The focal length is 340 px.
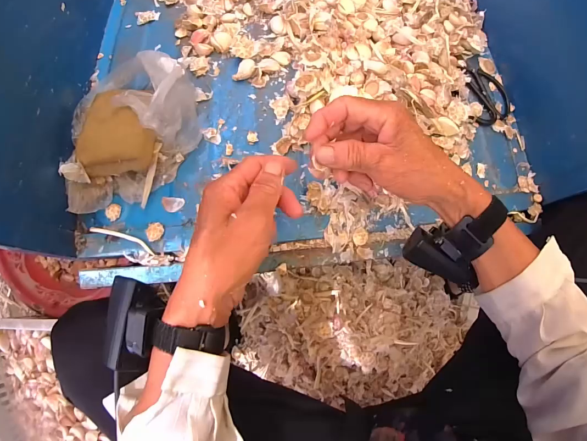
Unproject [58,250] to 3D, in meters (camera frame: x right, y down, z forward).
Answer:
(-0.245, 0.035, 0.288)

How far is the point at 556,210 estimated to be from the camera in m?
0.350

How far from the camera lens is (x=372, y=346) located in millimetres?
457

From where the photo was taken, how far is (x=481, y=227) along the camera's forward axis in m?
0.246

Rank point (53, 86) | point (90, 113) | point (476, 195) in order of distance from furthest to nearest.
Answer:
point (90, 113) > point (53, 86) > point (476, 195)

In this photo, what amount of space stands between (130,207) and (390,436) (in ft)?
1.280

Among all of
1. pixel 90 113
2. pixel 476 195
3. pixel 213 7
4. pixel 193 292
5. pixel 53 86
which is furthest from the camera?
pixel 213 7

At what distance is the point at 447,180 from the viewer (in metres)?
0.241

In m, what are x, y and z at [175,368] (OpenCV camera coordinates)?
(-0.078, 0.096, 0.194)

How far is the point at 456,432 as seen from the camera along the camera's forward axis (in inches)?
11.82

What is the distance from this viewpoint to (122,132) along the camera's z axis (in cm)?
30.1

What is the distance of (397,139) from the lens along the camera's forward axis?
0.248m

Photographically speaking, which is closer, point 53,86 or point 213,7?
point 53,86

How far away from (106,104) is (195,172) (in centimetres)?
13.3

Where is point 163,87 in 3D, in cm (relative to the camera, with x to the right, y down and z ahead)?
(-12.1, -11.8, 27.5)

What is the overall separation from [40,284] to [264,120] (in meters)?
0.586

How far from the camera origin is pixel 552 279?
227mm

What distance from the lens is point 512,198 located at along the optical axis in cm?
38.6

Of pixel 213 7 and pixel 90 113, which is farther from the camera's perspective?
pixel 213 7

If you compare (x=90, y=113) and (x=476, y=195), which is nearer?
(x=476, y=195)

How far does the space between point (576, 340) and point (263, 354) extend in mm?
467

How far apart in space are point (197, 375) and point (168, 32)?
0.421 metres

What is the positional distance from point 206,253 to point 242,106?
0.223 metres
